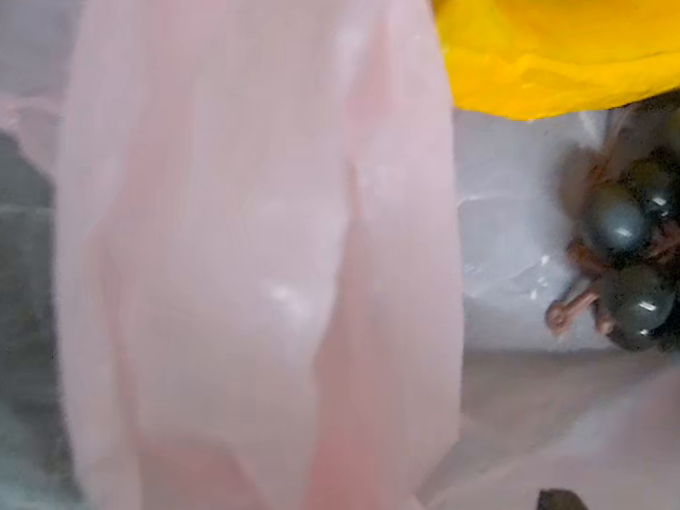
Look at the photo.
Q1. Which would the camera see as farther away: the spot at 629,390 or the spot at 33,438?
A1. Given the spot at 629,390 and the spot at 33,438, the farther one from the lens is the spot at 629,390.

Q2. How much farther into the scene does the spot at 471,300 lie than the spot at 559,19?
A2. The spot at 471,300 is farther from the camera than the spot at 559,19 by 2.9 centimetres.

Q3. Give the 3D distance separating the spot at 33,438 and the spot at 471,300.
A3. The distance of the spot at 33,438 from the spot at 471,300 is about 10.6 centimetres.

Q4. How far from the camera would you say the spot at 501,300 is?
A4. Measured from the camera, the spot at 501,300 is 17.3 centimetres away.

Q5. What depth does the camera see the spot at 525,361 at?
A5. In camera coordinates, the spot at 525,361 has a depth of 17.4 centimetres.

